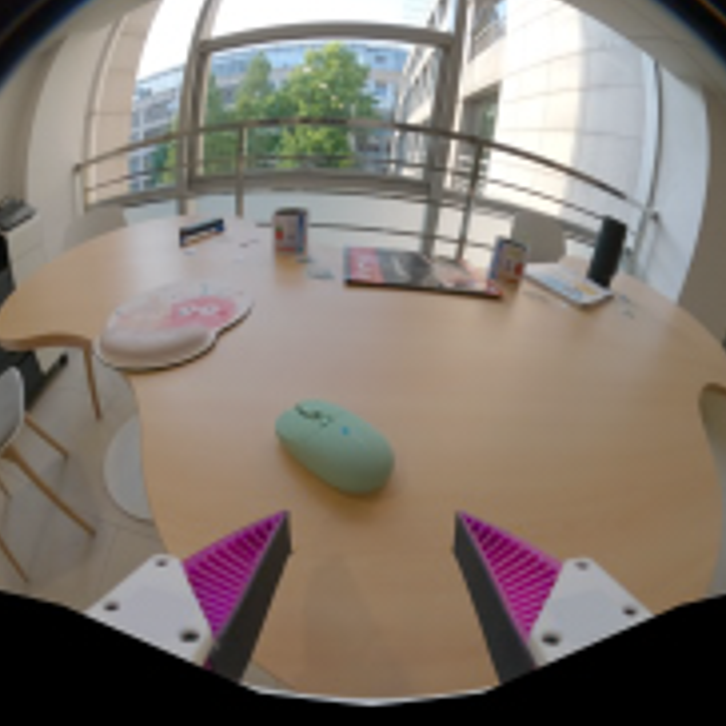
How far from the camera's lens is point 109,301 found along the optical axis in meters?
0.476

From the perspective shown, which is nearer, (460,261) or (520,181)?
(460,261)

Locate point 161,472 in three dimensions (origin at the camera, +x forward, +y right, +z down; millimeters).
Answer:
(234, -162, 84)

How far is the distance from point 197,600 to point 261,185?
6.994 feet

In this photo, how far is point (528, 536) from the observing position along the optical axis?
216 millimetres

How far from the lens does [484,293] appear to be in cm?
57.6

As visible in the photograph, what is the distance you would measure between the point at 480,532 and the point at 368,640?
105 mm

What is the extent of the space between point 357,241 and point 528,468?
1902mm

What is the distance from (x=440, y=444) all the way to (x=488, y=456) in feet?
0.144

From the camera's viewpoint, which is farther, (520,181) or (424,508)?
(520,181)

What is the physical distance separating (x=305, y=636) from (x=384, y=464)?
13.1 centimetres

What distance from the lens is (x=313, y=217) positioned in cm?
190.0

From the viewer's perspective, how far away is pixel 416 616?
0.549 feet

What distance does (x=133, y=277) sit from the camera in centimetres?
56.1

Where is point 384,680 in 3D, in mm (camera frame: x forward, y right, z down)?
(131, 11, 175)

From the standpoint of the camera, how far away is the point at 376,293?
53.4 centimetres

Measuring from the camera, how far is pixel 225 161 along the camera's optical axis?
1.735m

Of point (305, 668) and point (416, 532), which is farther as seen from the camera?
point (416, 532)

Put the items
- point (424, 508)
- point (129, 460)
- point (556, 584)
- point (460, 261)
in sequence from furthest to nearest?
point (129, 460) → point (460, 261) → point (424, 508) → point (556, 584)

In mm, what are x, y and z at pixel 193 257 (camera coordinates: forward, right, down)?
(645, -353, -226)

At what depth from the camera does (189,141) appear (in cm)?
158.8

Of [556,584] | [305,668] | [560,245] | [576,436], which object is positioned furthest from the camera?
[560,245]

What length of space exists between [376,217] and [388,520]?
193.8 centimetres
